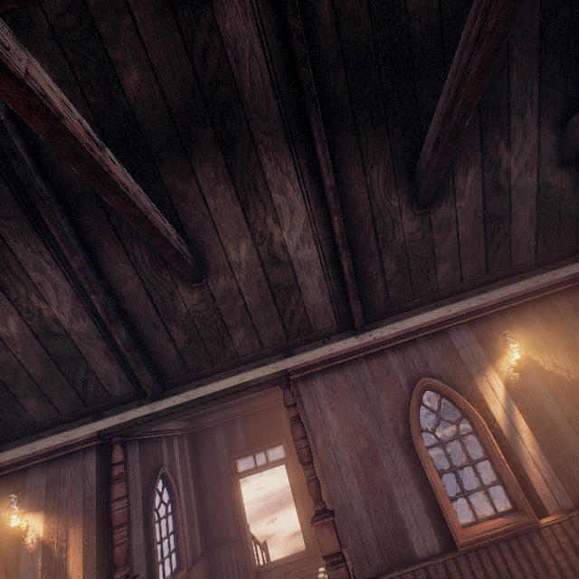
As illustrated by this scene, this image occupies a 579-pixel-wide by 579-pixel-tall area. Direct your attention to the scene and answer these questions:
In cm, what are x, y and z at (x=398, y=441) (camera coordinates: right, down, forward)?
(177, 246, 470)

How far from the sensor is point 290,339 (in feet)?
18.1

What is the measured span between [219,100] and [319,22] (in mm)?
1694

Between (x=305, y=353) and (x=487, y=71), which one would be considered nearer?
(x=487, y=71)

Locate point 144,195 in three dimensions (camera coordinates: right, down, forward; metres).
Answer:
(-1.74, -1.12, 3.46)

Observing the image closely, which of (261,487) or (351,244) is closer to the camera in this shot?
(351,244)

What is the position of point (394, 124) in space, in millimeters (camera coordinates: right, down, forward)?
(1617, -2533, 4441)

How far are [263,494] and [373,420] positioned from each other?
23948 mm

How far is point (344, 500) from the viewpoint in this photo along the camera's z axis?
4.47 m

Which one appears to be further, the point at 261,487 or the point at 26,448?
the point at 261,487

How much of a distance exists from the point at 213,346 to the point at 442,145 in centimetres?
475

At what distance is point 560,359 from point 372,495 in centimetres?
387

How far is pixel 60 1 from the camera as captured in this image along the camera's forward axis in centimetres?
352

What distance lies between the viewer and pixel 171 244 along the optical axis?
3881 millimetres

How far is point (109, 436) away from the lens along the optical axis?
5.30m

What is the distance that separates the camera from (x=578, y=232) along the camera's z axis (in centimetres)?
548

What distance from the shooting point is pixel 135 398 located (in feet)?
18.2

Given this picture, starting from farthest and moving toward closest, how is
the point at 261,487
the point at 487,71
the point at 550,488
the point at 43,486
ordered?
1. the point at 261,487
2. the point at 43,486
3. the point at 550,488
4. the point at 487,71

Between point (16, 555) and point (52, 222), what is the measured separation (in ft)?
17.8

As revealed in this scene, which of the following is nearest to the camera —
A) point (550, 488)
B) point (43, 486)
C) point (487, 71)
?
point (487, 71)

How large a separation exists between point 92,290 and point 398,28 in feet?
19.3

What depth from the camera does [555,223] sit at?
5352 millimetres

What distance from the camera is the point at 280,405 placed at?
8891 mm
